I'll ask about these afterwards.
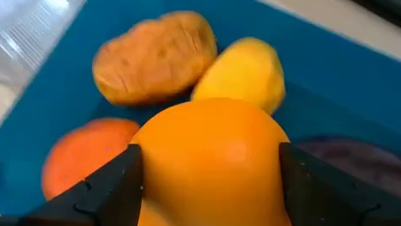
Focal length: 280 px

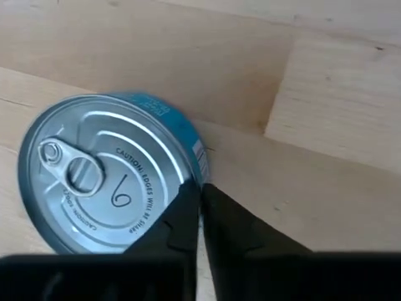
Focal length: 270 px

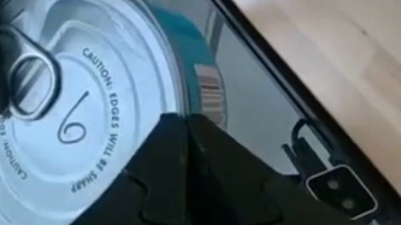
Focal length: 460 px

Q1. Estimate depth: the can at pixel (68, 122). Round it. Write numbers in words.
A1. twelve centimetres

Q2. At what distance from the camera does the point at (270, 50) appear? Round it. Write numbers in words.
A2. forty-eight centimetres

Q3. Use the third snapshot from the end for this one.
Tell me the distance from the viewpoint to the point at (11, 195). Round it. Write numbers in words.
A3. twenty-one centimetres

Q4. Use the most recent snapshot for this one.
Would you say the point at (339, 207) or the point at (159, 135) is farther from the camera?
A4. the point at (339, 207)

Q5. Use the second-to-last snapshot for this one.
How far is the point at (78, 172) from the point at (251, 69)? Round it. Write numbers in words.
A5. nine centimetres

